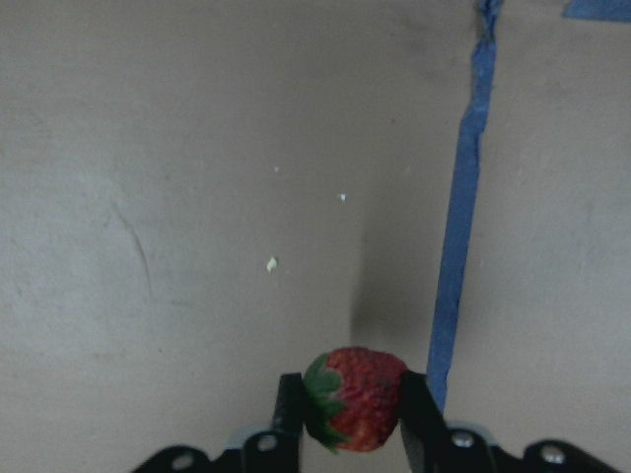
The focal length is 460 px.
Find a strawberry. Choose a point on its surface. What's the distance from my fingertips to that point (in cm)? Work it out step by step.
Where the fingertips would meet: at (351, 402), depth ≈ 16.0 cm
Strawberry: at (351, 381), depth ≈ 14.3 cm
Forward = object depth - fingertip depth = 14.3 - 16.0 = -1.7 cm
Right of the fingertips ≈ -0.1 cm
Down from the fingertips ≈ -1.3 cm
Straight-line distance = √(forward² + right² + down²) = √((-1.7)² + (-0.1)² + (-1.3)²) = 2.1 cm
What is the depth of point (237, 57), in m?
0.198
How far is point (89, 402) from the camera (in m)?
0.229
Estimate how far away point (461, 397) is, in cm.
22.9
